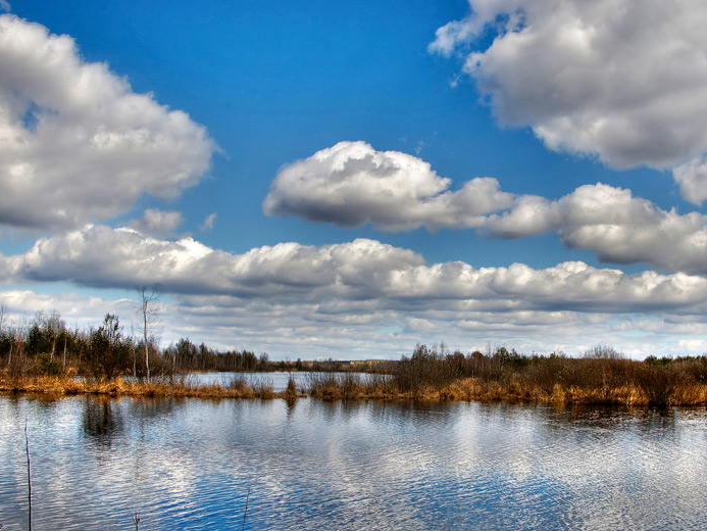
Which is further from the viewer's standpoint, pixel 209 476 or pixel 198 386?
pixel 198 386

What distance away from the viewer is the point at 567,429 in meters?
28.8

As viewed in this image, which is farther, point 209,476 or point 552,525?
point 209,476

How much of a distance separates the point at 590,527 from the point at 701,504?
4184 millimetres

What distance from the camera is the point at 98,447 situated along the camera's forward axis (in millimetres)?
21877

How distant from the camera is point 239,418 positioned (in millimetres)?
33328

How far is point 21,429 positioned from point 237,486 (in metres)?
14.1

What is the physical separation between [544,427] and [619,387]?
1641 centimetres

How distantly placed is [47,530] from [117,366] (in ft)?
137

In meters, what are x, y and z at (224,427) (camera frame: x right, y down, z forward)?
(-6.45, 8.16, 28.99)

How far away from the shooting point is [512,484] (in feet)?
56.0

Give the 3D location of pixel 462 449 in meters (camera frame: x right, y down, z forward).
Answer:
(4.43, 7.47, 23.00)

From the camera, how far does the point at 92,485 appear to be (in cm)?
1598

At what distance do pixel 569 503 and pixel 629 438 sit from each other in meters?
13.2

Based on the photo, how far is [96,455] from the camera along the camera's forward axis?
20.2m

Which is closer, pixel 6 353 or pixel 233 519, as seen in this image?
pixel 233 519

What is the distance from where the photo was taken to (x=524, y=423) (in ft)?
103

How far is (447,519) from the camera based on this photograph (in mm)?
13422

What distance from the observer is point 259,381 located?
2041 inches

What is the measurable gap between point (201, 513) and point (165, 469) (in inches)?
210

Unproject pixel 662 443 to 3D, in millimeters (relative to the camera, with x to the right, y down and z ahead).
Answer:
(13511, 7793, 24525)

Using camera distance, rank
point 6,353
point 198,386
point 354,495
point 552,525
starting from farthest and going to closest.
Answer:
point 6,353 > point 198,386 > point 354,495 > point 552,525

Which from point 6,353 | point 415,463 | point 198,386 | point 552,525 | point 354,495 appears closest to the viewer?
point 552,525
